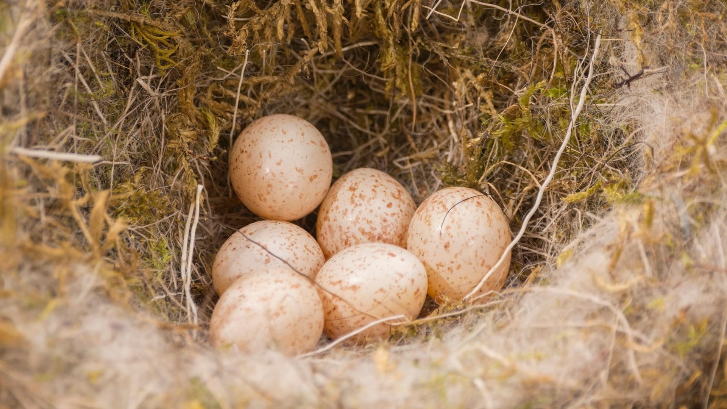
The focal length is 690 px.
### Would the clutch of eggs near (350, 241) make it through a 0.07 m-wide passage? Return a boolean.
True

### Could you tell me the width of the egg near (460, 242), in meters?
Approximately 0.013 m.

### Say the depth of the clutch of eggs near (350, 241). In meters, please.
Somewhere near 0.096 m.

